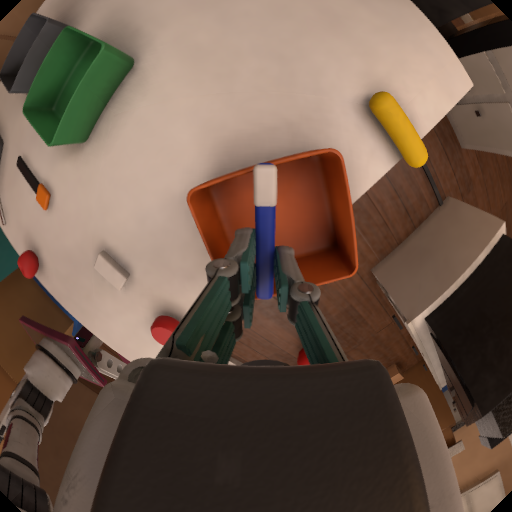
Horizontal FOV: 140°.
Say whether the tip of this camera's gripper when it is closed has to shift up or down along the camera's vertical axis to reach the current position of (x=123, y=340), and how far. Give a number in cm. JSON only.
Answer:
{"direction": "down", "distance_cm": 15.7}

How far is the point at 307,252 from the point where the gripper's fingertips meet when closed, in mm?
106

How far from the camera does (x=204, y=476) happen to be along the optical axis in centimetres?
1.0

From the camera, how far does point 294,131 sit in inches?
6.77

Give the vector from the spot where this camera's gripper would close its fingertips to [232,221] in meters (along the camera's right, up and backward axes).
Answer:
(-0.030, 0.044, -0.081)

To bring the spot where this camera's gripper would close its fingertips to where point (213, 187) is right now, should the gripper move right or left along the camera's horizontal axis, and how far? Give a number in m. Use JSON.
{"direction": "left", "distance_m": 0.048}

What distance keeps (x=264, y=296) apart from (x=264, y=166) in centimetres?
9.1

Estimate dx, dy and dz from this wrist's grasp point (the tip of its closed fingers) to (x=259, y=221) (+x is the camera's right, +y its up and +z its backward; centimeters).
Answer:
(-0.4, 3.0, 0.4)

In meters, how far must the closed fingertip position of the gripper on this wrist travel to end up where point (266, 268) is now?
0.01

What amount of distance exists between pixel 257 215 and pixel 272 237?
0.057 feet

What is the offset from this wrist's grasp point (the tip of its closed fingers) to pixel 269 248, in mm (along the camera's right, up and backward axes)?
(3, 14, -3)

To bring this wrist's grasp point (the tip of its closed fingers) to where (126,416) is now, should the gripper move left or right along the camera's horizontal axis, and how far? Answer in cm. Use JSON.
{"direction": "left", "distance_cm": 1.9}

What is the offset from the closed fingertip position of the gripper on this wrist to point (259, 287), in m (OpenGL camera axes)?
(-0.003, -0.014, -0.018)

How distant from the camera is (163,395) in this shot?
0.02 m

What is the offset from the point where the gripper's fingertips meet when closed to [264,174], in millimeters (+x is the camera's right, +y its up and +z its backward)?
(-1, 55, 19)

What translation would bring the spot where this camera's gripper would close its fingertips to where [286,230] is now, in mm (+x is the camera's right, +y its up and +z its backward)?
(26, 35, -83)

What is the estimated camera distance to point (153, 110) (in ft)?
0.53

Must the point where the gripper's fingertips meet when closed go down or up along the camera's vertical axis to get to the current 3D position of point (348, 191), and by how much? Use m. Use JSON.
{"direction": "up", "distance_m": 0.056}

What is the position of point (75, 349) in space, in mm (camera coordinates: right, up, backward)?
(-458, -237, -352)
